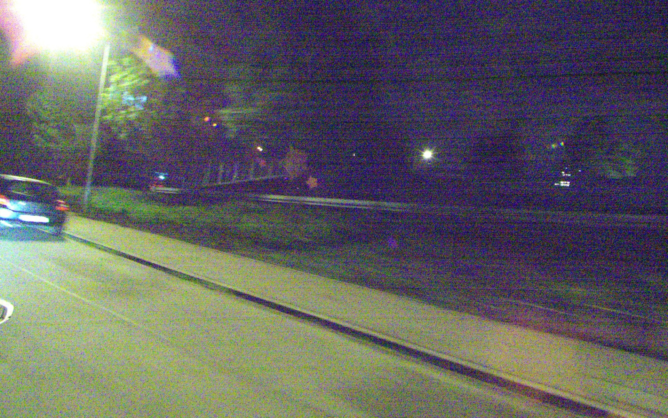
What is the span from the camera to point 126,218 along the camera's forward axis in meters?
14.5

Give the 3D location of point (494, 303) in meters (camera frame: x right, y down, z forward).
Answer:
(2.96, 1.52, 6.39)

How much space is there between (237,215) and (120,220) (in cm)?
508

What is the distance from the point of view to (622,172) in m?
25.9

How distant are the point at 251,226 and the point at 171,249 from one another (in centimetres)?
242

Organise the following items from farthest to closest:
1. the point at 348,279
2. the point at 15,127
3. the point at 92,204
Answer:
1. the point at 15,127
2. the point at 92,204
3. the point at 348,279

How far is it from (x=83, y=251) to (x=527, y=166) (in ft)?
105

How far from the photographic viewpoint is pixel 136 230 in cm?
1271

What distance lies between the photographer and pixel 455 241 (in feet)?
30.8

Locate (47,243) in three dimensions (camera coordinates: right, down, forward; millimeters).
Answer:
(-7145, 605, 8520)

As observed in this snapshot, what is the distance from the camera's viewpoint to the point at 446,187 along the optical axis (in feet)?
65.4

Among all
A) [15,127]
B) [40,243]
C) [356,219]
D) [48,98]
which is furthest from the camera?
[15,127]

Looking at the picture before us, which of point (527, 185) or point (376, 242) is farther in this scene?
point (527, 185)

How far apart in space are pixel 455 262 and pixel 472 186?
558 inches

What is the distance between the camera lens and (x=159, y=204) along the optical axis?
1557cm

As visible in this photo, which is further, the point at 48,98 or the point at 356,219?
the point at 48,98

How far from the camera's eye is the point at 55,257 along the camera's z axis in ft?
23.2

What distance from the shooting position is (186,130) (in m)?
16.6

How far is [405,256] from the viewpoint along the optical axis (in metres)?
8.49

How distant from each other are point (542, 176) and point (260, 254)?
16.0 metres

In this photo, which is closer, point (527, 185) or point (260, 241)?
point (260, 241)

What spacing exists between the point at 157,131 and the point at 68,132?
501 inches

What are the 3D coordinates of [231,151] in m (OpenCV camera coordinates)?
(-9.45, -5.90, 31.22)
